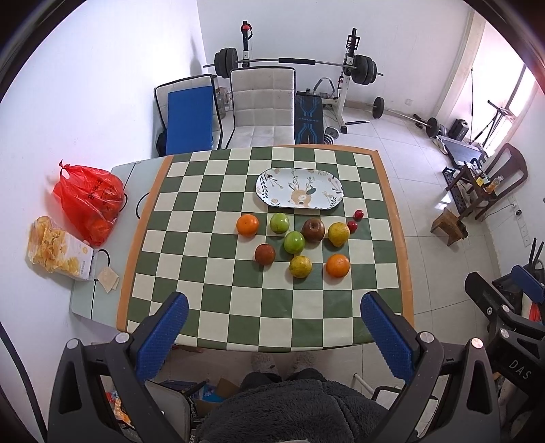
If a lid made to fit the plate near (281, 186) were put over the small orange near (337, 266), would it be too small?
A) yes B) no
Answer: B) no
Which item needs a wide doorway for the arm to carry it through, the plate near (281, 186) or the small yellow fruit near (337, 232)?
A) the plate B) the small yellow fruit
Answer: A) the plate
